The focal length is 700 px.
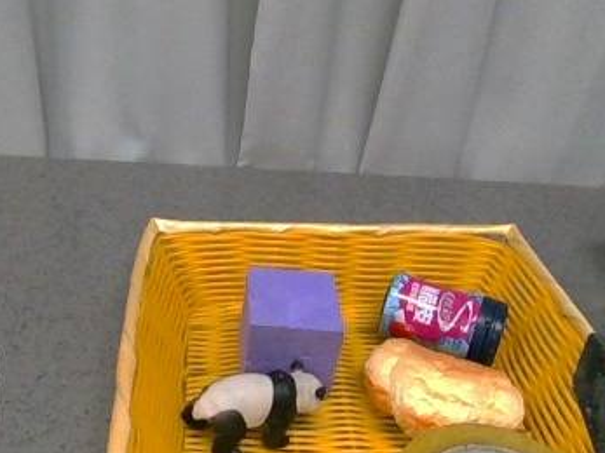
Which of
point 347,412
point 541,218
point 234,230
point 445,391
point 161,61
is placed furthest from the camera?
point 541,218

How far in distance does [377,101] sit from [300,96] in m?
0.075

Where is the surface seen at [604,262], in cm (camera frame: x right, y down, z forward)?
(26.5, 3.2, 65.3)

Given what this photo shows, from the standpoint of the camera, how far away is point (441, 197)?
2.348 ft

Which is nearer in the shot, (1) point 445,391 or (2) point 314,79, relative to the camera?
(1) point 445,391

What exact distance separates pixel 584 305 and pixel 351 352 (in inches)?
8.49

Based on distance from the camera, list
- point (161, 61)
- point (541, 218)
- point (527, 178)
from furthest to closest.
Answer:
1. point (527, 178)
2. point (541, 218)
3. point (161, 61)

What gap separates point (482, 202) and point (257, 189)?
0.223 meters

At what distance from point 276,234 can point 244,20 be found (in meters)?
0.238

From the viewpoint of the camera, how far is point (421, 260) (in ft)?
1.784

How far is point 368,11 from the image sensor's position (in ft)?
2.139

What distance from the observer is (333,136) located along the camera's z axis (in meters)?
0.719

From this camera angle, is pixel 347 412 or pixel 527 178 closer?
pixel 347 412

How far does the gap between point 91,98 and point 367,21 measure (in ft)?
0.902

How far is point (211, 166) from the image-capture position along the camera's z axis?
2.347ft

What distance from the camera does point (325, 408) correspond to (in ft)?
1.495

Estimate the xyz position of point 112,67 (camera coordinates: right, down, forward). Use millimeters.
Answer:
(-182, -154, 652)

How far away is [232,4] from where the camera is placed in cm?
63.9

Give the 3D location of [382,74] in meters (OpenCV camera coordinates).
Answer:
(0.075, -0.146, 0.683)

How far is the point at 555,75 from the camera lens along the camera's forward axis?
0.698m

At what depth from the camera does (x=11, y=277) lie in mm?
530

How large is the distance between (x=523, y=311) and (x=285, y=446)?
0.198 metres

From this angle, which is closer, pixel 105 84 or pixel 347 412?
pixel 347 412
